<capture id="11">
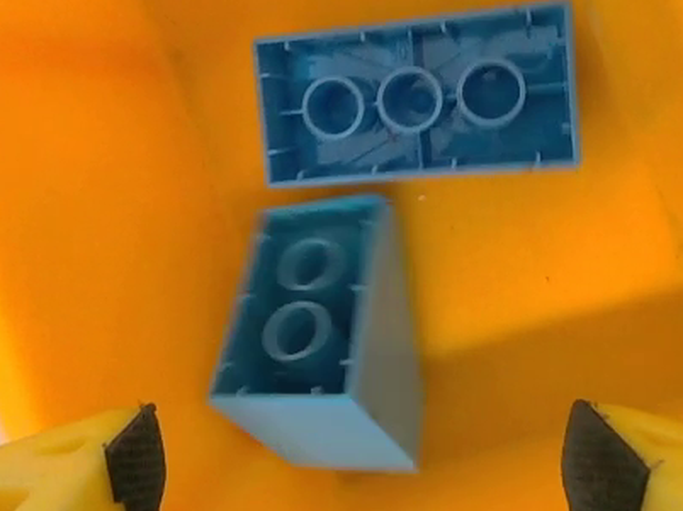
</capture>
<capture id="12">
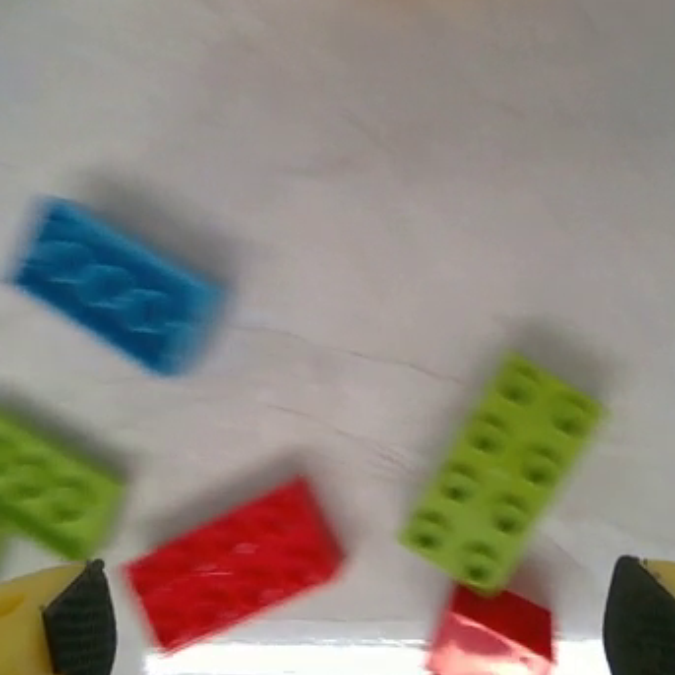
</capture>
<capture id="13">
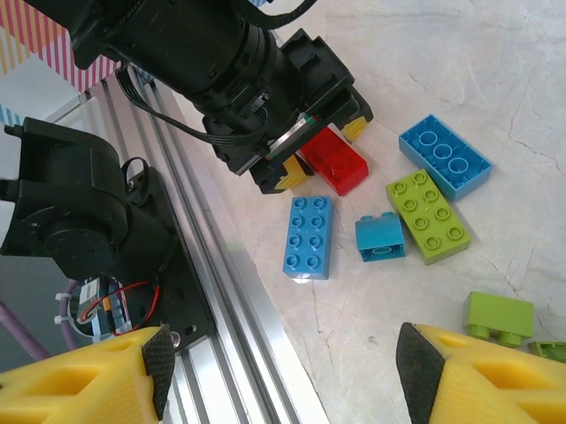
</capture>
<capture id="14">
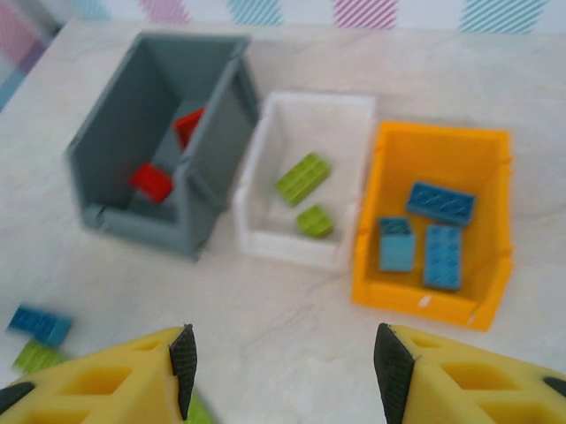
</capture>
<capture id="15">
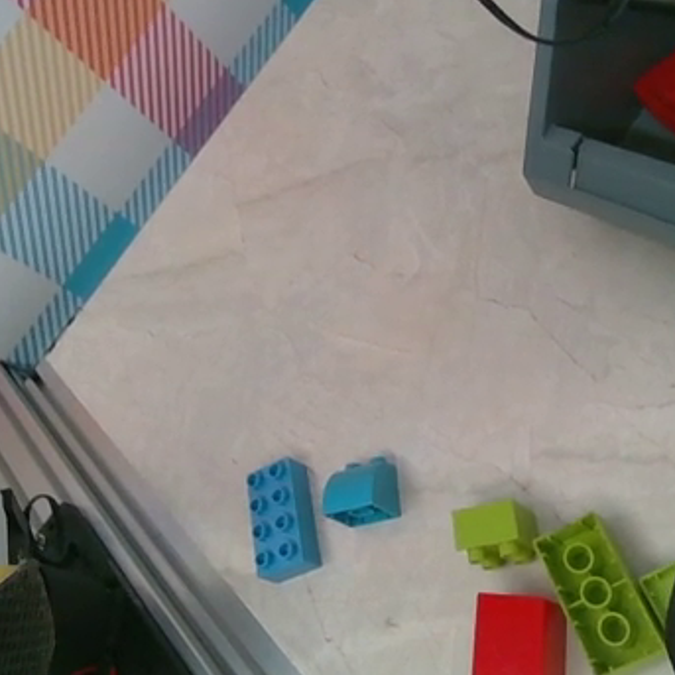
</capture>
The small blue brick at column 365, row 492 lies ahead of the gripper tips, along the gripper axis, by 25cm.
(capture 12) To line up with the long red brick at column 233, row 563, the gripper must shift left.
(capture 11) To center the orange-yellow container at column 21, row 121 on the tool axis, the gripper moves 6cm left and 3cm up.
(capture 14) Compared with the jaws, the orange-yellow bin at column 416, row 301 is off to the right.
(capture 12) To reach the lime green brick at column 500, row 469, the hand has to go right.
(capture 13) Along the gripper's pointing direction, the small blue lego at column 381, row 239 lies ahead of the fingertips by 14cm.
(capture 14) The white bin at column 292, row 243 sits 26cm from the gripper's fingertips.
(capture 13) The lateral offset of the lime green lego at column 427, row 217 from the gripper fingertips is 10cm right.
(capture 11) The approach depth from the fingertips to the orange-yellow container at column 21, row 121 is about 4cm.
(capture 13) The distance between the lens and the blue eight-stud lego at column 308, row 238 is 27cm.
